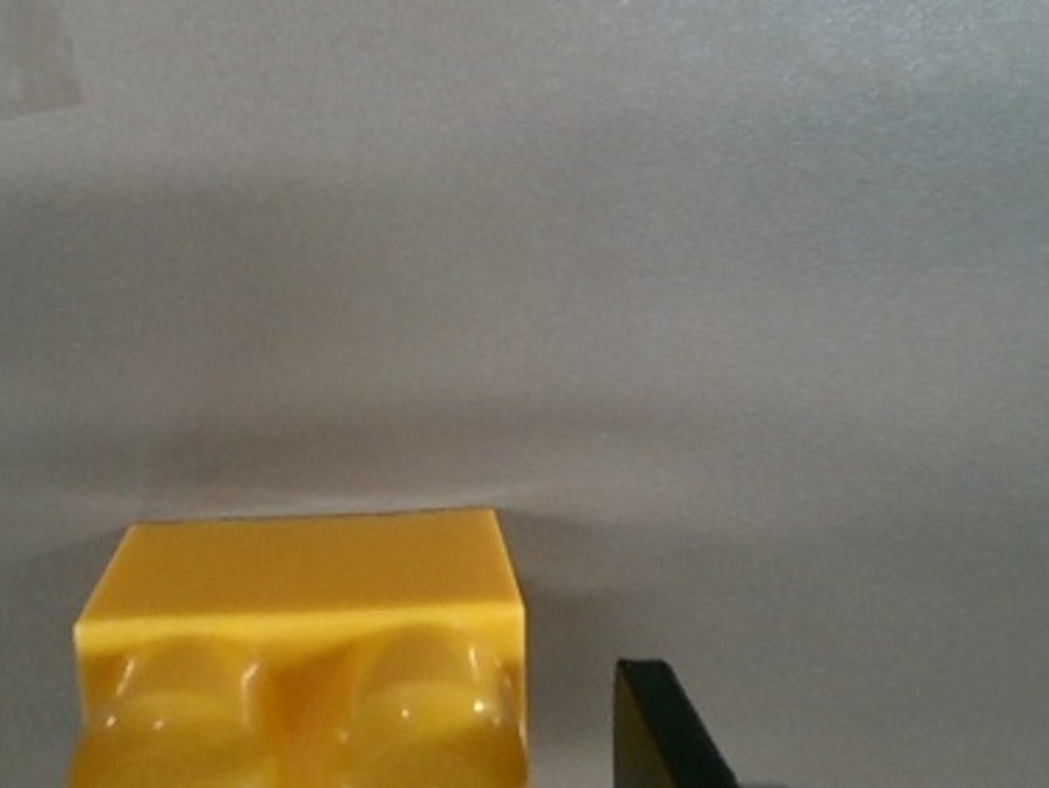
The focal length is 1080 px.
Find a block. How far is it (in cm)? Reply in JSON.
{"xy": [295, 667], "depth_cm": 15.0}
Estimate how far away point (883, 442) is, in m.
0.183
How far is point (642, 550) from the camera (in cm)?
18.4
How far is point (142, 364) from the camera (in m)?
0.178
